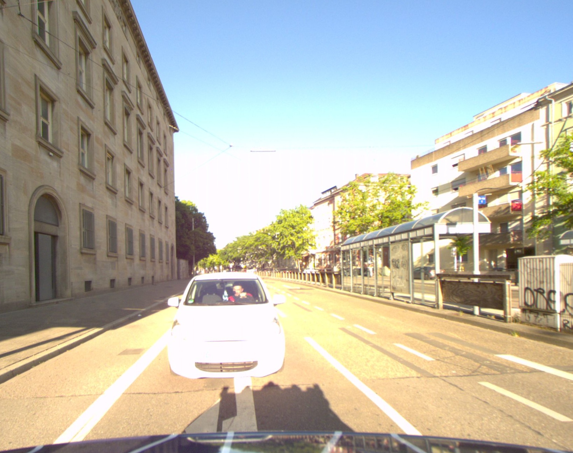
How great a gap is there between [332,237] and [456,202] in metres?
27.1

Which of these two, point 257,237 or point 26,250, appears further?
point 257,237

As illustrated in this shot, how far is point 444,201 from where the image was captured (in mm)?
43067

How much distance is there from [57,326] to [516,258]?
44114 millimetres

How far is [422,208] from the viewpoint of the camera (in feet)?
151

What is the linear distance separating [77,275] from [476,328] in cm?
1522

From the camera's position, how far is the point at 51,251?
1217cm

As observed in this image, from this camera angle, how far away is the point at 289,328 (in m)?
8.42

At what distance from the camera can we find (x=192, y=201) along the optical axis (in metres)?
60.8

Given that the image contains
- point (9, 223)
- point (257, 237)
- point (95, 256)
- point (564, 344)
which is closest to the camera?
point (564, 344)

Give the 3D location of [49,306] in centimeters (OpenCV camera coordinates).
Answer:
(-926, 302, 1066)

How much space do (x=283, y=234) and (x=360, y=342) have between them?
59.0 m

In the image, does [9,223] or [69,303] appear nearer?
[9,223]

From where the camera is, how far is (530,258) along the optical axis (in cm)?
4042

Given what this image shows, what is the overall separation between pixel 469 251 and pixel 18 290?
41.8 m

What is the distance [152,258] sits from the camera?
88.8 ft

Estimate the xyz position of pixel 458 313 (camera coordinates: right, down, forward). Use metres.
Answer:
(4.91, 2.62, 10.13)

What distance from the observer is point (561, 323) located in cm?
678

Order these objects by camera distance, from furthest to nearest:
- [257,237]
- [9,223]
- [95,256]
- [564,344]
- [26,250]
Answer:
[257,237] → [95,256] → [26,250] → [9,223] → [564,344]

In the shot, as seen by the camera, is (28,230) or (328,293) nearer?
(28,230)

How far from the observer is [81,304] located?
12299mm

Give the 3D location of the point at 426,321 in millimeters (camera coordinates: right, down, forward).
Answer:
(3769, 2694, 9370)

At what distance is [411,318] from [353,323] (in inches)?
75.5
